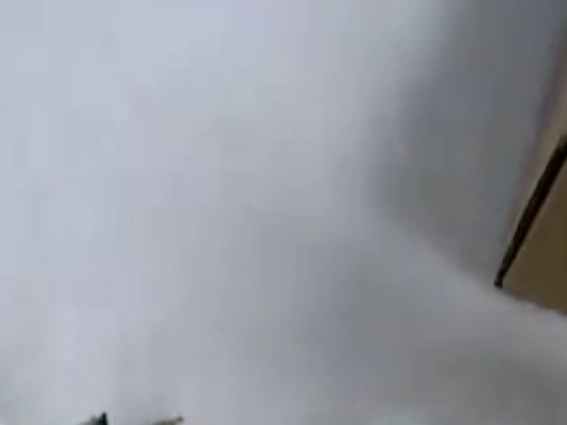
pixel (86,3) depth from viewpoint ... 28.4 cm
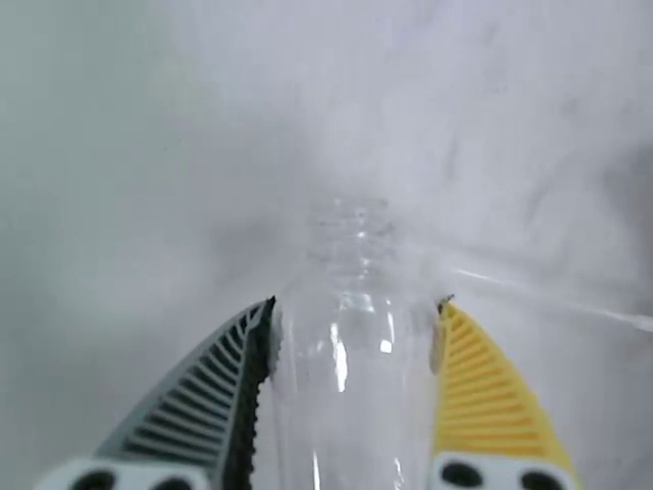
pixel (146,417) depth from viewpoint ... 8.7 cm
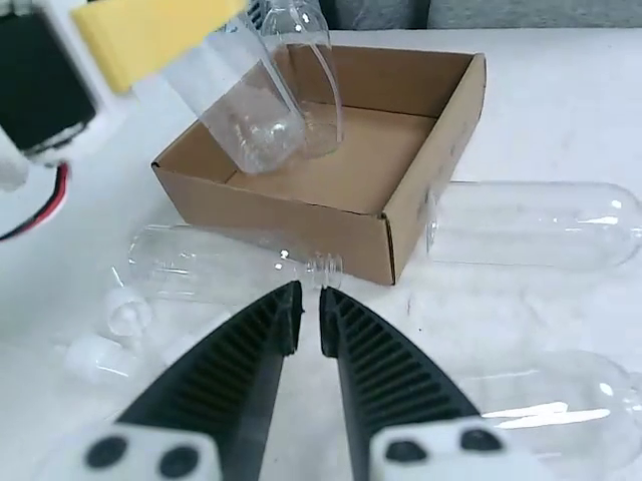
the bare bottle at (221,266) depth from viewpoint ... 27.0 cm
